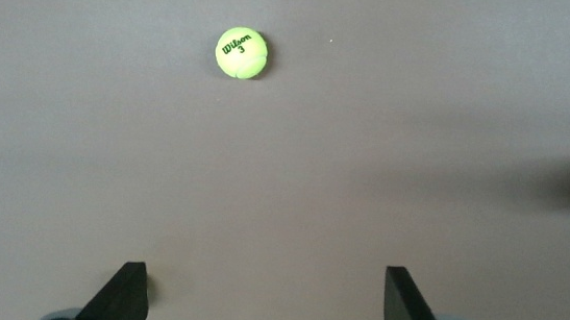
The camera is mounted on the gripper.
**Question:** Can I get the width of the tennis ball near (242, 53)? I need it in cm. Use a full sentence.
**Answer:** To grasp the tennis ball near (242, 53), the gripper must open about 6.8 centimetres.

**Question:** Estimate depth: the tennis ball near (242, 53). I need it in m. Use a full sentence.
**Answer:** In camera coordinates, the tennis ball near (242, 53) has a depth of 0.518 metres.

